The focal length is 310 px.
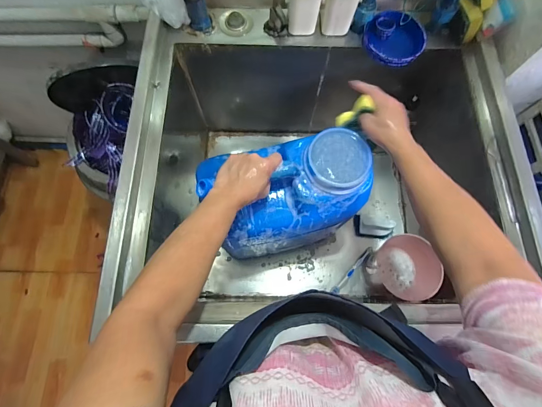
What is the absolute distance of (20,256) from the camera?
1.357 m

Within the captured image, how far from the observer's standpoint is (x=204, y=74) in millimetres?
904

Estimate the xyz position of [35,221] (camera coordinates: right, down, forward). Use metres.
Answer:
(-1.077, 0.079, 1.421)

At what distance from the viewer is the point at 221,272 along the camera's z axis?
889 millimetres

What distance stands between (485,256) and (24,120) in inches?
66.79

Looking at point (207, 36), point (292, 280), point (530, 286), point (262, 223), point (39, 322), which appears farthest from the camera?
point (39, 322)

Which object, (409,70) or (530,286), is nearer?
(530,286)

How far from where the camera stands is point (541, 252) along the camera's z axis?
1.628ft

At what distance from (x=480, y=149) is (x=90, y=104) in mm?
884

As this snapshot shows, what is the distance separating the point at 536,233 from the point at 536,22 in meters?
0.378

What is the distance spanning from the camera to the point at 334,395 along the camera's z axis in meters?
0.248

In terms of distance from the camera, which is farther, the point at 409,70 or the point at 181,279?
the point at 409,70

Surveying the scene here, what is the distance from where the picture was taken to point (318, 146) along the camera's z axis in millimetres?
539

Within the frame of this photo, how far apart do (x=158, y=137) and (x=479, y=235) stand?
531 millimetres

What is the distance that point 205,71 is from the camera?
2.951 feet

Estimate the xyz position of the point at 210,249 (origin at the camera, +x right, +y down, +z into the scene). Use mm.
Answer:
(-77, 58, 399)

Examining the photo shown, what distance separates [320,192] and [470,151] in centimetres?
33.9

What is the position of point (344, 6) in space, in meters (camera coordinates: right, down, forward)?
(0.143, -0.381, 0.569)

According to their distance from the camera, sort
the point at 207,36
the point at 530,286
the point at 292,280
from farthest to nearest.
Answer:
the point at 292,280 → the point at 207,36 → the point at 530,286

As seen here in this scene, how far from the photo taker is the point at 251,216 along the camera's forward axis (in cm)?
56.0

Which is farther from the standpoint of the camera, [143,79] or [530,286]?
[143,79]

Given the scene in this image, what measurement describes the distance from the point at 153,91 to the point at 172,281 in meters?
0.411

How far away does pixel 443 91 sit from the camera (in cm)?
69.5
